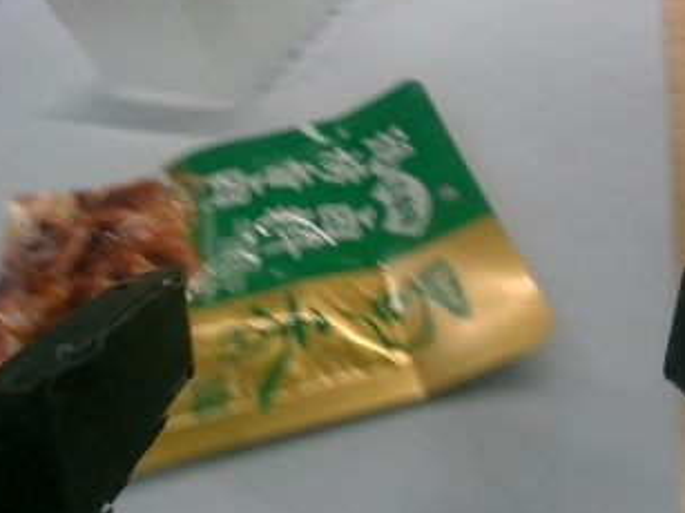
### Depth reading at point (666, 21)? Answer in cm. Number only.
35.2

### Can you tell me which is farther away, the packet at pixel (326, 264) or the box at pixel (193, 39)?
box

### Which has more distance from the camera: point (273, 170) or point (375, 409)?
point (273, 170)

